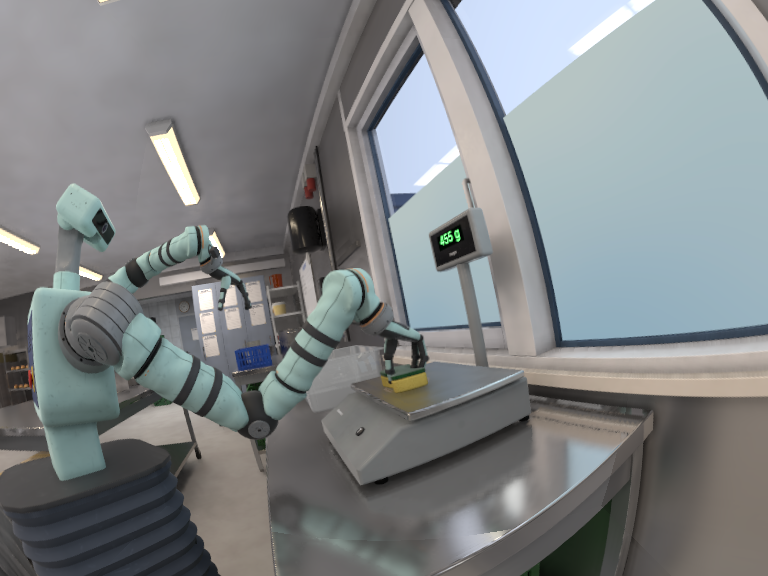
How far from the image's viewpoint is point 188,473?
223.8 centimetres

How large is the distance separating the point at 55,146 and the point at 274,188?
2010 millimetres

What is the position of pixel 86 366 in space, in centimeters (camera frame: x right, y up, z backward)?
(-46.1, -12.2, -33.6)

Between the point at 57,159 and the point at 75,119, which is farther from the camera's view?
the point at 57,159

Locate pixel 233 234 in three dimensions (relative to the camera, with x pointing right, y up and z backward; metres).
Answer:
(-1.942, 0.690, -3.805)

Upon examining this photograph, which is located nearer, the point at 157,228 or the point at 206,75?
the point at 206,75

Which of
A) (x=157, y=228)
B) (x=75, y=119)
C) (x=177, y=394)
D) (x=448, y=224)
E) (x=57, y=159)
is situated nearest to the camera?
(x=177, y=394)

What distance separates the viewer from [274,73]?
139.4 centimetres

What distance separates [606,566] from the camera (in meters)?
0.359

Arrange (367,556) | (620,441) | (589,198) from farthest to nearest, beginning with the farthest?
(589,198) → (620,441) → (367,556)

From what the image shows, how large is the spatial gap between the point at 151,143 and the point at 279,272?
3.334 m

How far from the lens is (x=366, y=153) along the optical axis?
1.443 m

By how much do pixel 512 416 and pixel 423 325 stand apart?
2.536 ft

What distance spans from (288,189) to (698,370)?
3176mm

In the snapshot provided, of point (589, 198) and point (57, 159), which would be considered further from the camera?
point (57, 159)

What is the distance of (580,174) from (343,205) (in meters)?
1.409

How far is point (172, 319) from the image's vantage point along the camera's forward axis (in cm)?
714.2

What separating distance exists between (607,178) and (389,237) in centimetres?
101.8

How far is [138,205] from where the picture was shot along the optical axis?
228.0 cm

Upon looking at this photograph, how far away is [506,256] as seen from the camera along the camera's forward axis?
0.672 metres

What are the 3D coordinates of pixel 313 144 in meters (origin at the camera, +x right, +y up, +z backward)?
(-0.501, 1.020, -2.096)

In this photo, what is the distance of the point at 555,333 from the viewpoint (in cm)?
64.7

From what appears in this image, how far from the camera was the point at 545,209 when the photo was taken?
63.6 cm
